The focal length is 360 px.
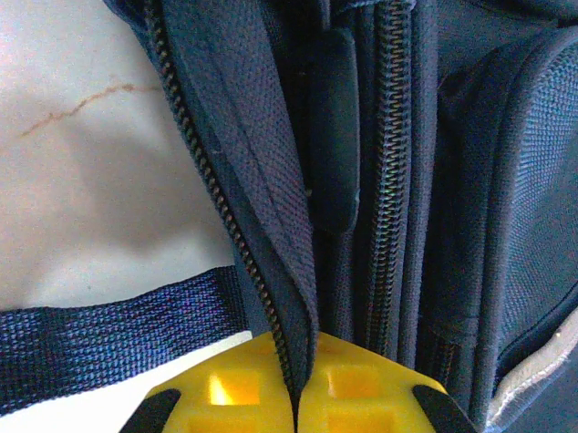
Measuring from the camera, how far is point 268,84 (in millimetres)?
69

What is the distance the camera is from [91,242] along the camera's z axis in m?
0.091

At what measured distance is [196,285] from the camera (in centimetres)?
10.9

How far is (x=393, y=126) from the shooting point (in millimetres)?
83

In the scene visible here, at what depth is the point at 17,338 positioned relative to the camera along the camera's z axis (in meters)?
0.085

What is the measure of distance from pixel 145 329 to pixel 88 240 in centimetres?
3.0

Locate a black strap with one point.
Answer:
[108, 340]

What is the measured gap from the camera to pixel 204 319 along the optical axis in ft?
0.363

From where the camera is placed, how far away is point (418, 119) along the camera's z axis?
86 mm

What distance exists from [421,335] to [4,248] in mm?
121

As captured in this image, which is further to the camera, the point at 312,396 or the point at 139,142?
the point at 139,142

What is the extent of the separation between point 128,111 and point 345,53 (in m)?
0.057

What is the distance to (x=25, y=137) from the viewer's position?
3.13 inches

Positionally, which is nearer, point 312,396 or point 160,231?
point 312,396

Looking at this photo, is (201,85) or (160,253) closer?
(201,85)

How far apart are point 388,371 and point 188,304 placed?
6.3cm

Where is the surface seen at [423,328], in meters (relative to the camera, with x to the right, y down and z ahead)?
(0.045, 0.038, 0.120)

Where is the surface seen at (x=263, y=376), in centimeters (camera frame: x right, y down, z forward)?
(-0.5, 3.2, 7.1)
